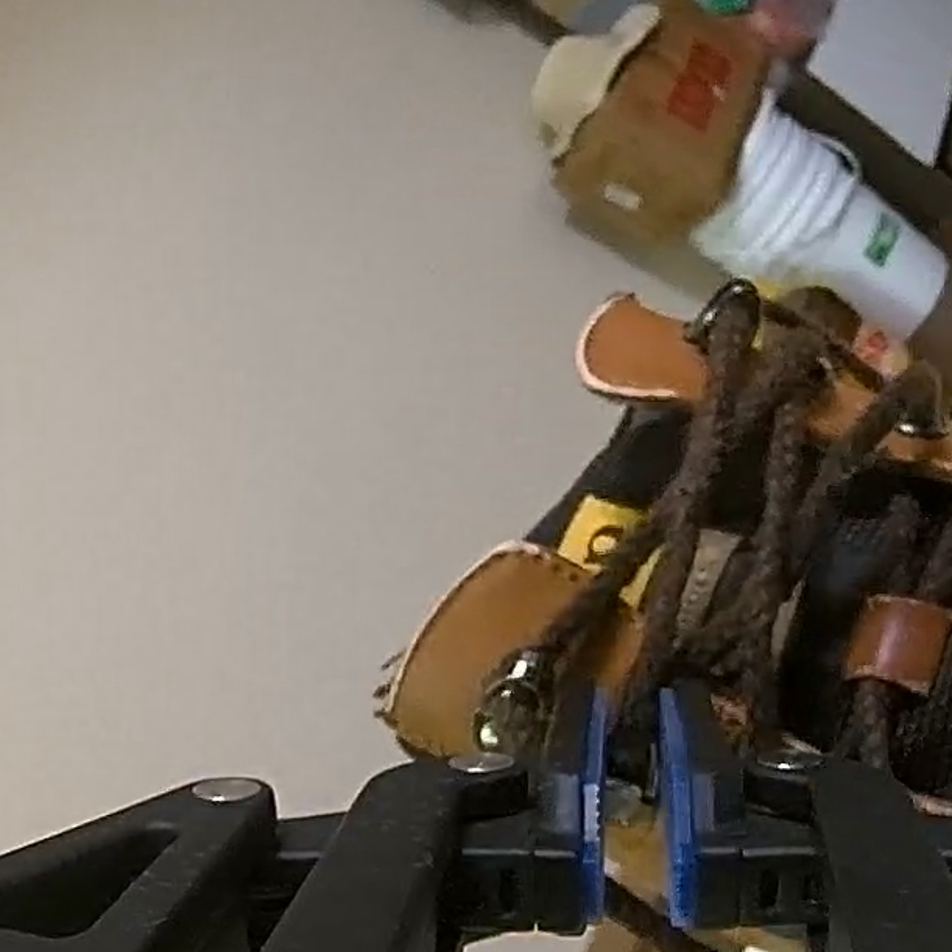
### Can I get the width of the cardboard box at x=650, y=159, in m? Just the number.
0.27

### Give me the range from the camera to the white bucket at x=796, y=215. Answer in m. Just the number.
2.12

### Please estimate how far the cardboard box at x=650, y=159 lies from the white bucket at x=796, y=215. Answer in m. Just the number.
0.29

